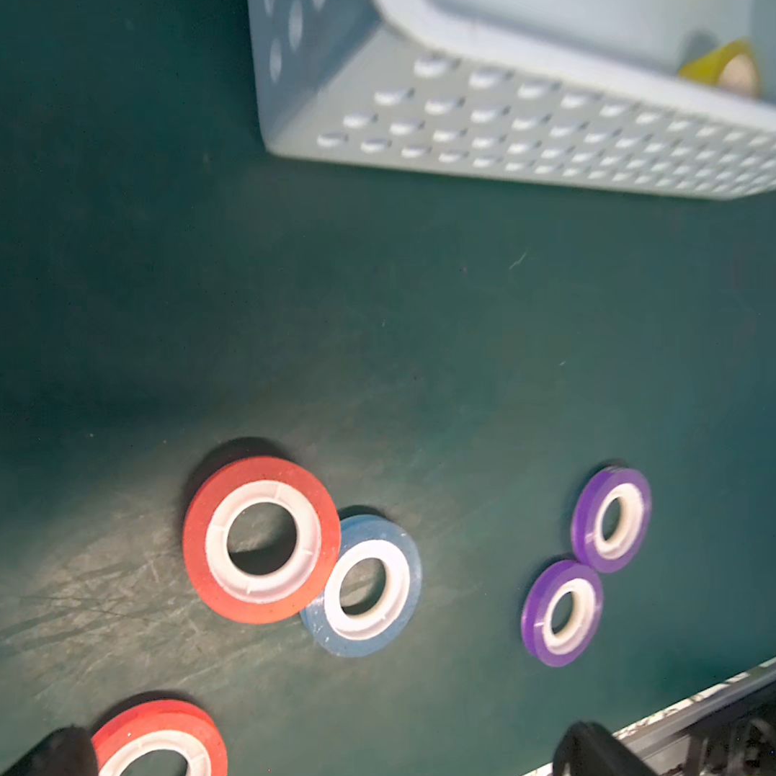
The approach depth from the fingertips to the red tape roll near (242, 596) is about 6.3 centimeters.
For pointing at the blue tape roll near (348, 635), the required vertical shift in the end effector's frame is down.
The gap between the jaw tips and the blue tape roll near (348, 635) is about 10.0 centimeters.
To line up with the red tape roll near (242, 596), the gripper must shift left.
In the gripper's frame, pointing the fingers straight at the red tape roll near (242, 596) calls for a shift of 3.1 centimeters left and 3.0 centimeters down.
